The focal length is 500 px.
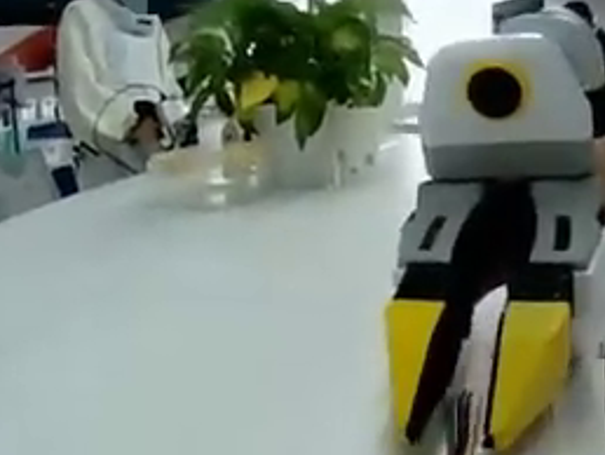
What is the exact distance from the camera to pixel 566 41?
19.5 cm

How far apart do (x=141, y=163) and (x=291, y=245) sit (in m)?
0.995

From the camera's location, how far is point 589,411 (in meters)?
0.164

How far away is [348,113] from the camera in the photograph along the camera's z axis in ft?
2.325

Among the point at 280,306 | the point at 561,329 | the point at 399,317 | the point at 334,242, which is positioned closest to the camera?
the point at 561,329

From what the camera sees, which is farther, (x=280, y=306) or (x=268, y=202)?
(x=268, y=202)

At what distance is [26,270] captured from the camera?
0.498 m

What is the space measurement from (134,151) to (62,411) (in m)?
1.190

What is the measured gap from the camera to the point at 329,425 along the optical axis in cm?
18.7

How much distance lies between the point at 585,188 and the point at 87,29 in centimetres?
152.7

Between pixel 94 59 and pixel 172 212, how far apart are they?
0.927 metres

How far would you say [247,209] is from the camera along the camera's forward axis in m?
0.637

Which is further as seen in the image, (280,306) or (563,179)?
(280,306)

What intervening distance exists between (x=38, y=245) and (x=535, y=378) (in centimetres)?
66.1

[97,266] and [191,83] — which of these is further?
[191,83]

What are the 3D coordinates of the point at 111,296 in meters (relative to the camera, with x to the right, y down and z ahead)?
(-0.156, 0.048, 0.375)

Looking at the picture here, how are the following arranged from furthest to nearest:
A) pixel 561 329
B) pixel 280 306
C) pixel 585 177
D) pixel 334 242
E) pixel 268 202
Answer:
pixel 268 202 → pixel 334 242 → pixel 280 306 → pixel 585 177 → pixel 561 329

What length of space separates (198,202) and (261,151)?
11.8 cm

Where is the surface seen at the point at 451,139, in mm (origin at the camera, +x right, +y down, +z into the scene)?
(64, -40, 209)

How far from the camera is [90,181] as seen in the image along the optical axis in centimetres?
137.8

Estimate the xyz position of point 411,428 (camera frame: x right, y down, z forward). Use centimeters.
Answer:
(3.2, 6.1, 14.0)

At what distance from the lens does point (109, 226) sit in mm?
656

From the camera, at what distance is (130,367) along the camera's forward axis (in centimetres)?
25.6
